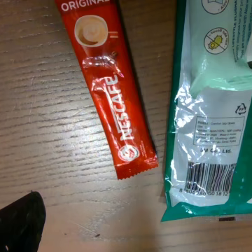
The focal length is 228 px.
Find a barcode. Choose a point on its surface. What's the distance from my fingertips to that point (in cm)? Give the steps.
Where the fingertips would meet: at (152, 208), depth ≈ 9.5 cm
Barcode: at (211, 180), depth ≈ 17.6 cm
Ahead = object depth - fingertip depth = 17.6 - 9.5 = 8.1 cm
Right of the fingertips ≈ 4.6 cm
Down from the fingertips ≈ 0.8 cm
Total distance = √(ahead² + right² + down²) = √(8.1² + 4.6² + 0.8²) = 9.3 cm
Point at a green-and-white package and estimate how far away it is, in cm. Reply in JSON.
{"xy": [225, 140], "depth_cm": 16.1}
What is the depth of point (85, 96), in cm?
15.0
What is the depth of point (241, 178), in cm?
17.8
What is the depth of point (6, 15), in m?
0.123
